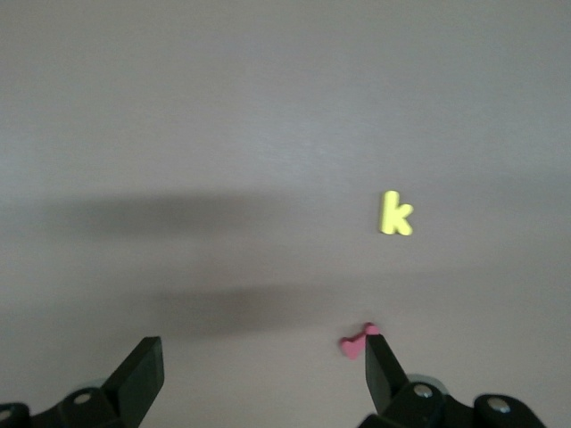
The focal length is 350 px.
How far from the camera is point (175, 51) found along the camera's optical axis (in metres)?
0.24

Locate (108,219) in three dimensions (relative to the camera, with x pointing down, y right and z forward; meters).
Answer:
(0.003, -0.130, 0.250)

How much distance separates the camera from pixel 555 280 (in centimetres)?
28.9

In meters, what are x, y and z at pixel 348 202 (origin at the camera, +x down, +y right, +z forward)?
(-0.010, 0.047, 0.266)

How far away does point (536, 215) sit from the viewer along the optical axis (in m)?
0.28

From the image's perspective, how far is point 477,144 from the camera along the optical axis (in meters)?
0.27

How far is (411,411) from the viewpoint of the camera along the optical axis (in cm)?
9.5

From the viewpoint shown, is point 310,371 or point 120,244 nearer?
point 120,244

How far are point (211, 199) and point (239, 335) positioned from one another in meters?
0.11

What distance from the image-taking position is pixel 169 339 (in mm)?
264

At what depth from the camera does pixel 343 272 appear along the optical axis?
0.27 metres

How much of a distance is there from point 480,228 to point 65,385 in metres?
0.35

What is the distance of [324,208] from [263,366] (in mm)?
135

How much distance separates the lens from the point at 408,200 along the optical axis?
27.0 cm

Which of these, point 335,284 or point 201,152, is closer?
point 201,152

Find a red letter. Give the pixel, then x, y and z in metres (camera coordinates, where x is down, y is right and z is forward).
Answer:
(354, 344), at (0.102, 0.053, 0.271)

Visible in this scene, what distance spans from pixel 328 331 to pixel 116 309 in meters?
0.16
